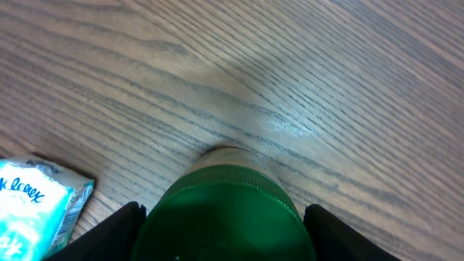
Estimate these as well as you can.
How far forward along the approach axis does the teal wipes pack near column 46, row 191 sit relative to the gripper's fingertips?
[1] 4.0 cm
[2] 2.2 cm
1
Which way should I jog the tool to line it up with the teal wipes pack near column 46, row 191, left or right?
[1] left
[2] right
1
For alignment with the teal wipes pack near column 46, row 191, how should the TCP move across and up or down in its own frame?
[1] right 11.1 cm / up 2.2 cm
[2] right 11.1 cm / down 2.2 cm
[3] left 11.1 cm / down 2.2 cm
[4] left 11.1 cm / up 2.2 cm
3
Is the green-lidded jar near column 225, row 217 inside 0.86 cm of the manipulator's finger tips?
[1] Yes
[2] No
2
